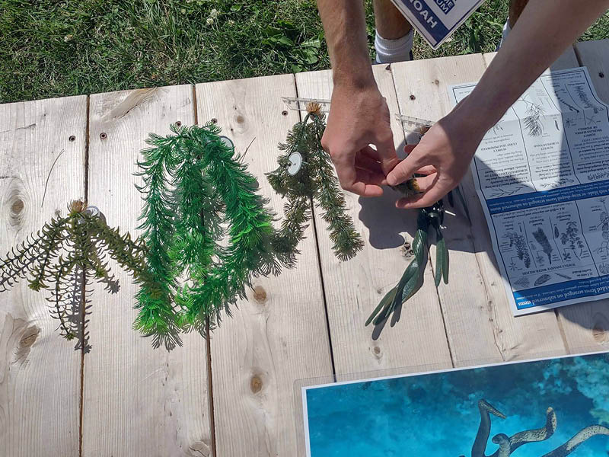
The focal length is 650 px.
- How far apart, point to point, are the small green plastic plant at x=312, y=185 and the feathery green plant model at x=199, y=229?
[A] 0.167 m [B] 0.290 m
- A
- How far apart, point to point, are pixel x=183, y=14 and pixel x=11, y=353?
[A] 0.746 m [B] 1.105 m
- A
- How far apart, point to point, are pixel x=405, y=216 and pixel x=514, y=371?
[A] 0.246 m [B] 0.155 m [C] 0.391 m
- A
- how far away is the small green plastic plant at x=312, y=185 from the camera in this shot
[A] 1.390 m [B] 0.904 m
- B
